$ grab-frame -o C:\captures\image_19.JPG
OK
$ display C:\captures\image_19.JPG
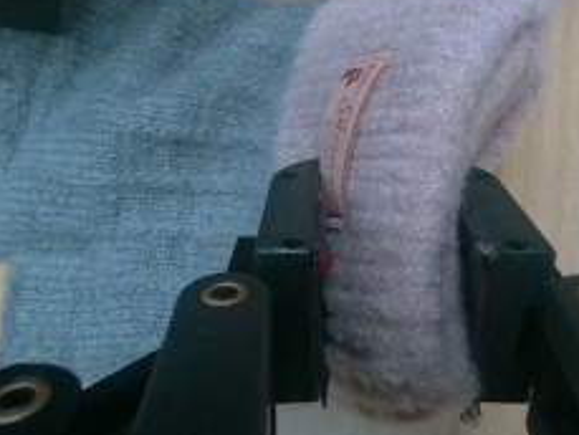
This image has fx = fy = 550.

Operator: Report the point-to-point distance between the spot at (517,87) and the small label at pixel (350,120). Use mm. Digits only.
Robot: 39
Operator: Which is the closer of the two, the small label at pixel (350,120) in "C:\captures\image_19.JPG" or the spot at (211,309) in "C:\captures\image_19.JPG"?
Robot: spot at (211,309) in "C:\captures\image_19.JPG"
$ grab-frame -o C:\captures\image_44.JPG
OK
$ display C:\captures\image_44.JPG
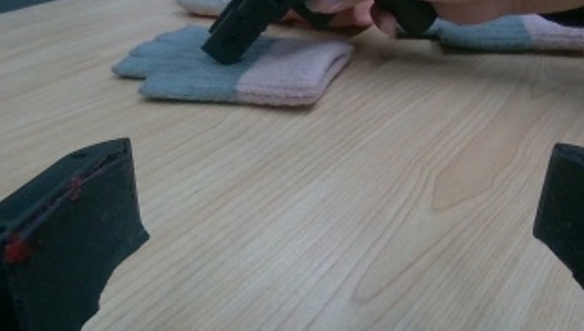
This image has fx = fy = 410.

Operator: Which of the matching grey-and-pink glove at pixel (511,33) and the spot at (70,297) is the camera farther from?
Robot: matching grey-and-pink glove at pixel (511,33)
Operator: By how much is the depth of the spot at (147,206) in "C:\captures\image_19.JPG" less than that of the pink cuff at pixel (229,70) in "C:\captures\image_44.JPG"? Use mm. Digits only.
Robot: 134
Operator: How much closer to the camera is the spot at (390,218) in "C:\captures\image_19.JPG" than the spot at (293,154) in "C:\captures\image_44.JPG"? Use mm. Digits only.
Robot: 127
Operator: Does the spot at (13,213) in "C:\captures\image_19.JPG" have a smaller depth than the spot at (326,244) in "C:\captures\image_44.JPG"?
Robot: yes
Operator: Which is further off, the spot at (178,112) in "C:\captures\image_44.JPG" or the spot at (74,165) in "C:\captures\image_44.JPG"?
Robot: spot at (178,112) in "C:\captures\image_44.JPG"
